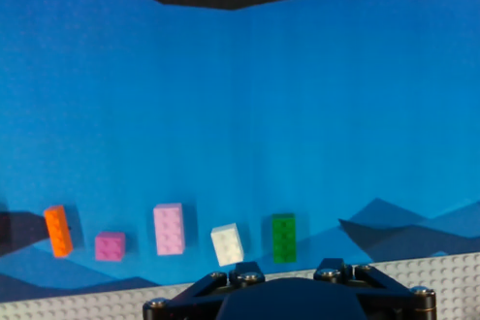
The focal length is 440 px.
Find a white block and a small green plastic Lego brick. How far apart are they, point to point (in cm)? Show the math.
White block: at (226, 239), depth ≈ 29.3 cm
Small green plastic Lego brick: at (284, 222), depth ≈ 29.3 cm
Difference across the image ≈ 4.0 cm
Depth difference = 29.3 - 29.3 = 0.0 cm
Total distance = √(difference across the image² + depth difference²) = √(4.0² + 0.0²) = 4.0 cm
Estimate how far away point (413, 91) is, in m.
0.29
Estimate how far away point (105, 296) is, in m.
0.31
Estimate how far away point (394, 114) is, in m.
0.29
